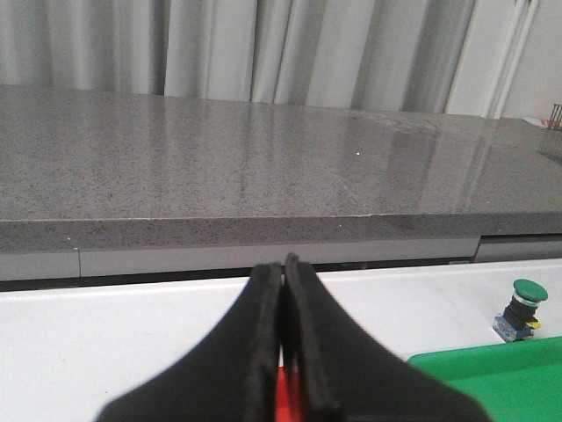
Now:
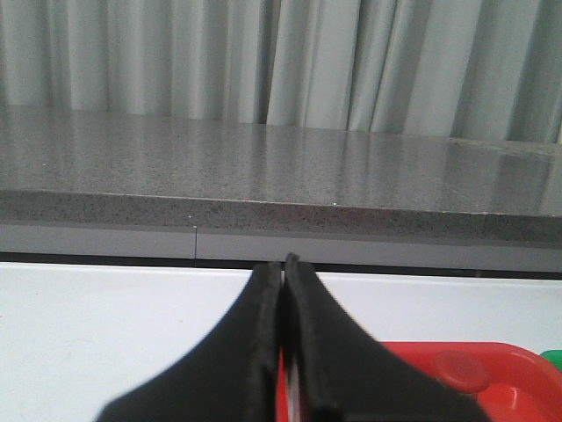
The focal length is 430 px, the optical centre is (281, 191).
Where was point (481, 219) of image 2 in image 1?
[366, 220]
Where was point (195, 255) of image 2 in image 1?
[80, 273]
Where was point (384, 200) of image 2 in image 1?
[277, 206]
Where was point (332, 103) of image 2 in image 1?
[233, 74]
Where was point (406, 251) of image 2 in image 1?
[299, 251]
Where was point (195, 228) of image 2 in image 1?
[76, 249]
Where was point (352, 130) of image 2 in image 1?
[255, 102]
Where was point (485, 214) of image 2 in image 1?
[369, 215]
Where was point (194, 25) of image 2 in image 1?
out of view
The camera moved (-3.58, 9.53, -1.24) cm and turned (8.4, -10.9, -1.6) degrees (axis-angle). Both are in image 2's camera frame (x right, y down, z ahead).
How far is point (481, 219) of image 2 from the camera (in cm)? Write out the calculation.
Match in image 1: (366, 220)
Lens distortion: small
Without the rotation = (366, 220) rotated by (-8.4, 10.9, 1.6) degrees = (457, 292)
Disparity in y = 292 - 219 = 73 px
Pixels from centre = 292 - 191 = 101 px
Depth = (focal length * move down - pixels from centre * move ahead) / disparity = (430 * 9.53 - 101 * (-1.24)) / 73 = (4097.9 - (-125.24)) / 73 = 4223.14 / 73 = 57.9 cm
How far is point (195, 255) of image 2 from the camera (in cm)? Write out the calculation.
Match in image 1: (80, 273)
Lens distortion: small
Without the rotation = (80, 273) rotated by (-8.4, 10.9, 1.6) degrees = (164, 328)
Disparity in y = 328 - 255 = 73 px
Pixels from centre = 328 - 191 = 137 px
Depth = (focal length * move down - pixels from centre * move ahead) / disparity = (430 * 9.53 - 137 * (-1.24)) / 73 = (4097.9 - (-169.88)) / 73 = 4267.78 / 73 = 58.5 cm
